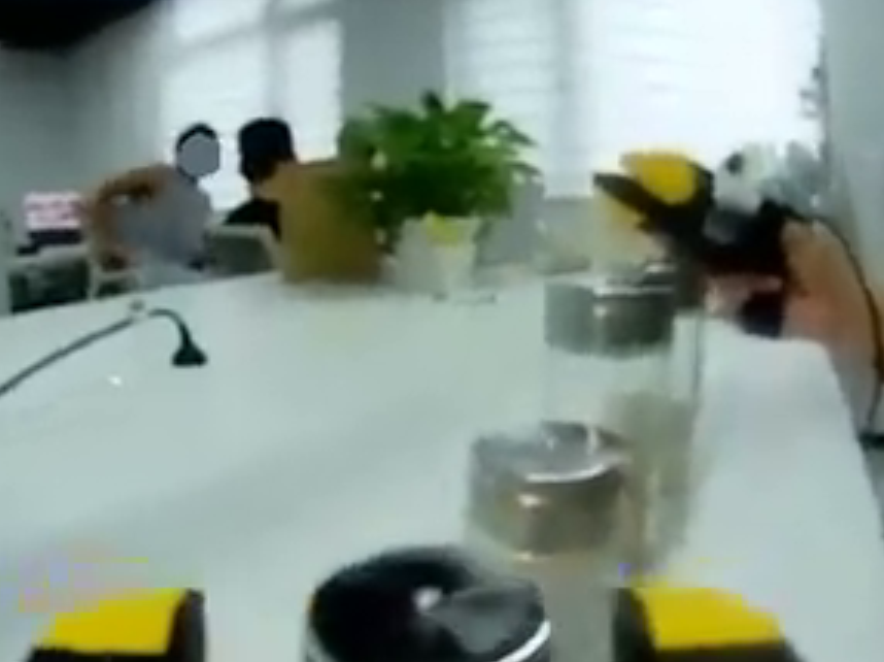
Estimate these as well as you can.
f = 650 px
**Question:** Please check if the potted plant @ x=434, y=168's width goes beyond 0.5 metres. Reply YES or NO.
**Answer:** NO

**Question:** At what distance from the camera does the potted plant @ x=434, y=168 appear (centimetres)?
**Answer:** 114.0

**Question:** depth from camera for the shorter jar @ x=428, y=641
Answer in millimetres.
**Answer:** 92

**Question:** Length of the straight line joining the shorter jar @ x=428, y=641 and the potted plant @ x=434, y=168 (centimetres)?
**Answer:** 109.1

